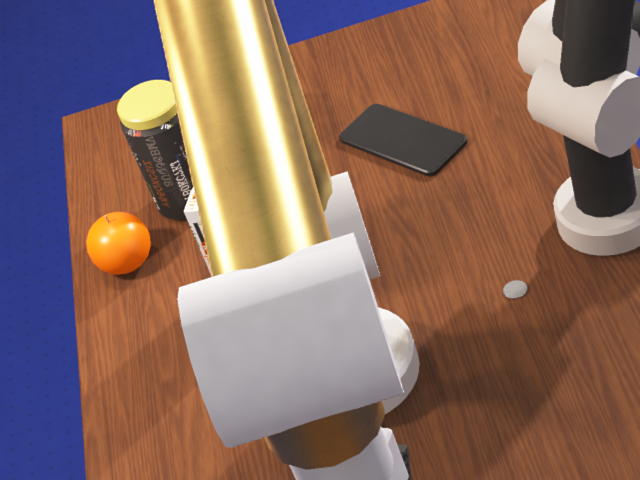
The straight-line distance between the coin located at column 515, row 289 and the jar located at column 157, row 144 is 0.41 meters.
Taking pixel column 320, row 297 as the reference, the jar located at column 157, row 144 is farther away by 0.78 meters.
The z-distance from the camera to the phone located at column 403, row 139 is 1.66 meters.
From the look of it, the coin located at column 515, row 289 is 1.47 meters from the camera.
In this image, the depth of pixel column 151, row 209 is roughly 1.70 meters.
Between pixel column 547, row 379 and pixel column 251, row 335, the one that lies farther from the camera is pixel column 547, row 379.
Looking at pixel column 320, row 160 and pixel column 522, row 130, what sits nearer the lens is pixel column 320, row 160.
In camera coordinates, pixel column 142, row 465 has a depth of 1.43 meters.
